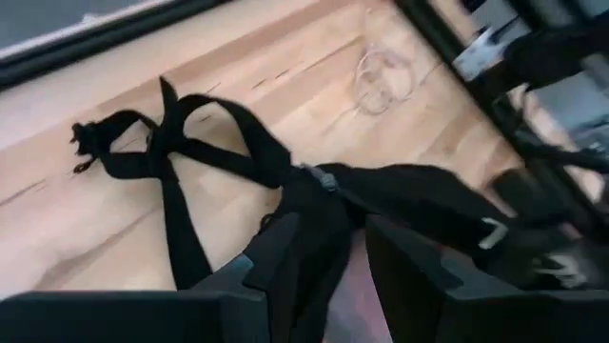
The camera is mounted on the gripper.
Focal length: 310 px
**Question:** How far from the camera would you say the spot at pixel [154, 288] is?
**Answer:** About 31.1 centimeters.

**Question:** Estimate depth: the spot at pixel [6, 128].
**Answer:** Roughly 30.3 centimeters.

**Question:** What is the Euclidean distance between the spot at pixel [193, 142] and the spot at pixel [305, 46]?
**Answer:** About 23.9 centimeters.

